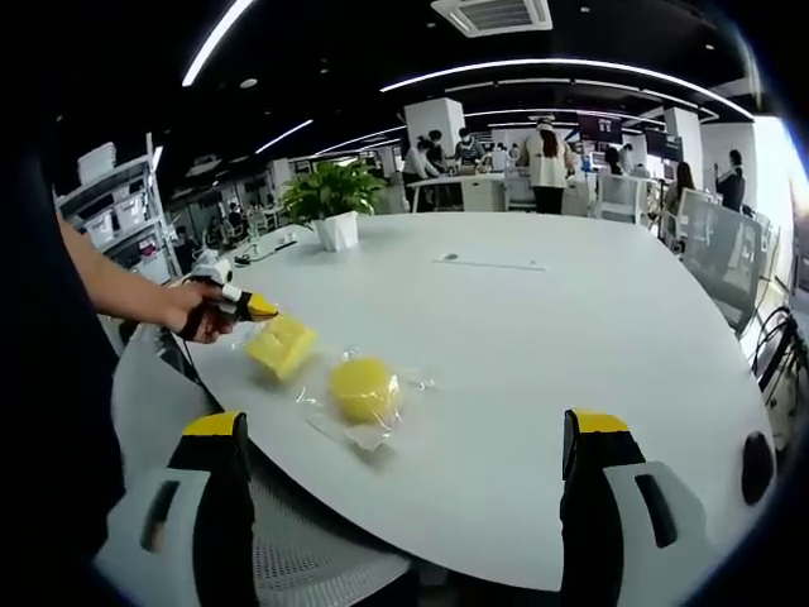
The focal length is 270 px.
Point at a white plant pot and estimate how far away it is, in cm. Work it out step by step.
Pixel: (336, 232)
Edge pixels: (318, 238), (358, 228)
Span in the image = sqrt((358 - 318)^2 + (238 - 228)^2) = 41 px
Real span: about 14.7 cm
Depth = focal length * real span / span in the image = 270 * 14.7 / 41 = 96.8 cm
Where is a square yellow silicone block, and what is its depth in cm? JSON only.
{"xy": [282, 345], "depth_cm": 36.4}
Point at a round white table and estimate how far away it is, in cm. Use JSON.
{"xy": [531, 367], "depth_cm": 30.6}
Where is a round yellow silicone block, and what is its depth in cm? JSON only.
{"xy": [363, 387], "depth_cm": 27.6}
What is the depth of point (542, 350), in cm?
32.7
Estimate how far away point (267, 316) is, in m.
0.379
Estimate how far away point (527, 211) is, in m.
2.880
